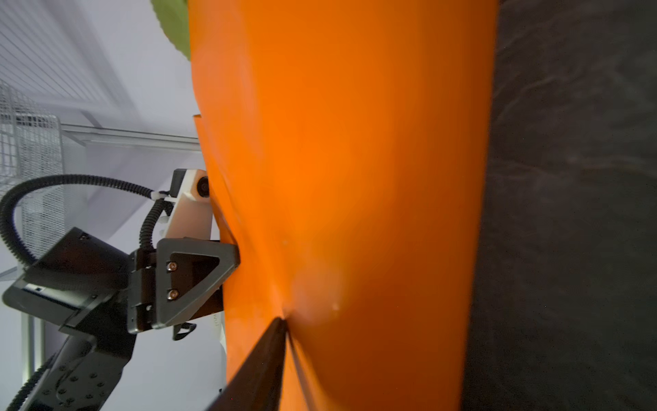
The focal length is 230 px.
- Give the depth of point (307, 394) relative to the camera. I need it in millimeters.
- 79 millimeters.
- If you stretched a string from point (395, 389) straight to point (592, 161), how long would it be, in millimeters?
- 71 millimeters.
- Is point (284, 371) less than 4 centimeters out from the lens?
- Nope.
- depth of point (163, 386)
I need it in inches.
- 26.4 inches.
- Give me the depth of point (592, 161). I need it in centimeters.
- 4.8 centimeters.
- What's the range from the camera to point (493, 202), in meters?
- 0.066 meters.
